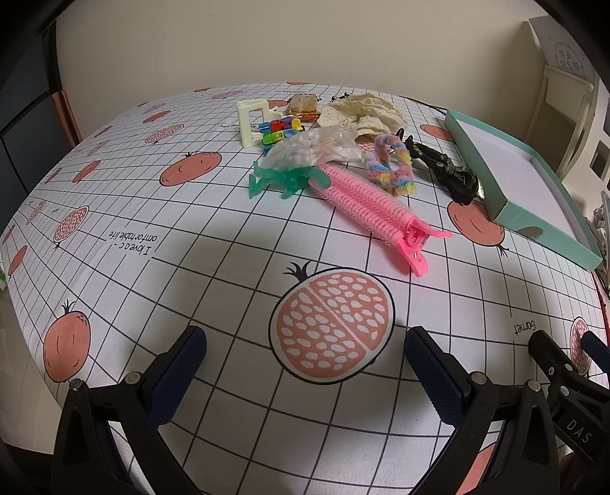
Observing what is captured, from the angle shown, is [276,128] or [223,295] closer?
[223,295]

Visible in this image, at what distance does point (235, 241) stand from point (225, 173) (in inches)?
3.57

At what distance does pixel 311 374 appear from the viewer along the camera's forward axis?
0.104 meters

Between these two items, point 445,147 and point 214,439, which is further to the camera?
point 445,147

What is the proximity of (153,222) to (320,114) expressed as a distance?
0.775ft

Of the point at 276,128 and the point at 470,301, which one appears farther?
the point at 276,128

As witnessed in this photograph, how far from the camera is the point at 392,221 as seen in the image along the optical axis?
0.131 meters

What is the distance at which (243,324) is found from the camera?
119mm

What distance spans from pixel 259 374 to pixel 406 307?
88 mm

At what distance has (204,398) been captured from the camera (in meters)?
0.094

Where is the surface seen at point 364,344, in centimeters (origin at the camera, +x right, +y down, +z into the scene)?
(3.1, 4.2, 11.2)

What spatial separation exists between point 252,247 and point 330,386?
0.096m

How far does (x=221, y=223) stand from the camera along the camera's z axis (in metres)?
0.162

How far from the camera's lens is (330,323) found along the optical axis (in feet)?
0.391

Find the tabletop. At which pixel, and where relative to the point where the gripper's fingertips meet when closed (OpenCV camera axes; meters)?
[214, 274], offset (-0.055, -0.027, 0.006)

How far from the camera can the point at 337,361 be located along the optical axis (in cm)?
10.7

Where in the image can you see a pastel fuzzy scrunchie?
(392, 163)

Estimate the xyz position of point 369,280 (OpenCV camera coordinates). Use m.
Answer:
(0.038, 0.011, 0.134)

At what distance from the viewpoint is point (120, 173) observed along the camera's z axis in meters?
0.229
